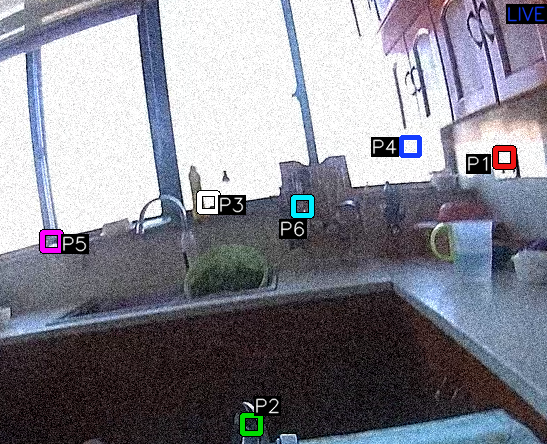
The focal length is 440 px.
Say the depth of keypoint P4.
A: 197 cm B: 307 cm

A

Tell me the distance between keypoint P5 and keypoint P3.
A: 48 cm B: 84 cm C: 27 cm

B

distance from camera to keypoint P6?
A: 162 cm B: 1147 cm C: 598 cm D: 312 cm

A

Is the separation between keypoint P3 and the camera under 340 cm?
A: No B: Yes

B

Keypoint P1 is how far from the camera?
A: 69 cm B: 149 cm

B

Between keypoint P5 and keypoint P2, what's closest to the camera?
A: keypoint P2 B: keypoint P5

A

